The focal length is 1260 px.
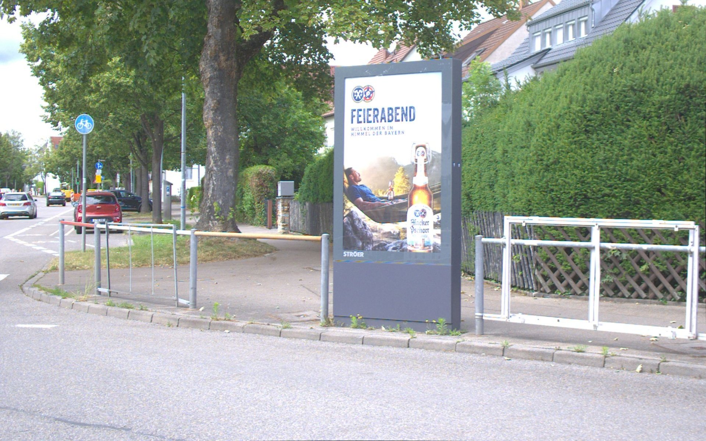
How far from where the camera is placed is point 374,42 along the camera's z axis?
20.1 meters

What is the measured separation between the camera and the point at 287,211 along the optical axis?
42549mm

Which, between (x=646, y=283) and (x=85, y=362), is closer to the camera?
(x=85, y=362)

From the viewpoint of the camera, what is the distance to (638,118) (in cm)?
1392

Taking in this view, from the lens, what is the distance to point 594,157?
14210mm

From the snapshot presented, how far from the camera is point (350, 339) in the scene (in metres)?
12.0

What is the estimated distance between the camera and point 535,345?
11.1 metres

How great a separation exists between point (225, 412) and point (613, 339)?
4.30m

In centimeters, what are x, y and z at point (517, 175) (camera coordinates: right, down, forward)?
(205, -49, 1548)

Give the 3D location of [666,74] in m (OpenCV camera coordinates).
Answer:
(3.44, -1.53, 13.73)

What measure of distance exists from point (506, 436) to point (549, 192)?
7224 mm

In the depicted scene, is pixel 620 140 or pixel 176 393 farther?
pixel 620 140

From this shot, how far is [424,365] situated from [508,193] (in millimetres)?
5727

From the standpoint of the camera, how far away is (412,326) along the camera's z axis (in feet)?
39.9

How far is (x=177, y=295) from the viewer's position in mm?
15791

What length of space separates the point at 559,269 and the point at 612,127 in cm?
187

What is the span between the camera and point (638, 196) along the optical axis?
13.9 metres

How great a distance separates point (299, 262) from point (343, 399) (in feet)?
41.3

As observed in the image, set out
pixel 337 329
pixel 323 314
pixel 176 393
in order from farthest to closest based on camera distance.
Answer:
pixel 323 314 → pixel 337 329 → pixel 176 393

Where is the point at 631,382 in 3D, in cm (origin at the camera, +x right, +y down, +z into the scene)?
(215, 126, 962)

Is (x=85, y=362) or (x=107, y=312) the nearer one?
(x=85, y=362)

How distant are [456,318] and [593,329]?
4.66ft

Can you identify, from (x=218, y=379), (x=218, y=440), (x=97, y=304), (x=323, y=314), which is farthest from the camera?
(x=97, y=304)
